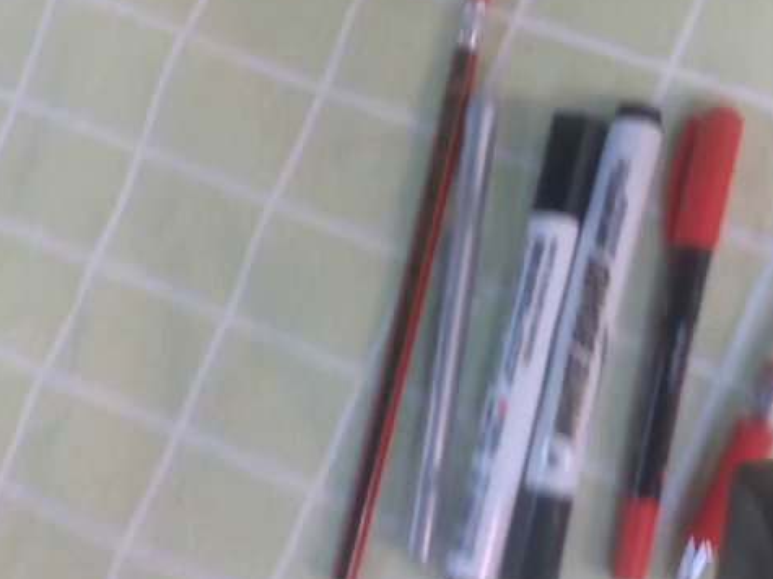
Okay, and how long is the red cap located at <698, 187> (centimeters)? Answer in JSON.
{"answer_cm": 3.9}
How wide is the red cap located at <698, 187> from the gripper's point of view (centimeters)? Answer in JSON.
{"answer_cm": 1.7}
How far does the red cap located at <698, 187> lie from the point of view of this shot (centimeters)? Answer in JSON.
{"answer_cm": 27.3}
